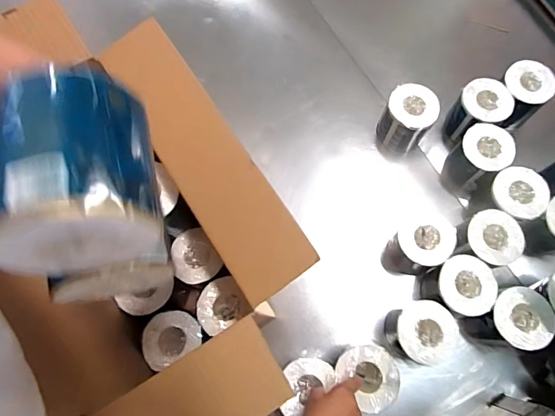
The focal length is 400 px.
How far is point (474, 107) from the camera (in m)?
0.746
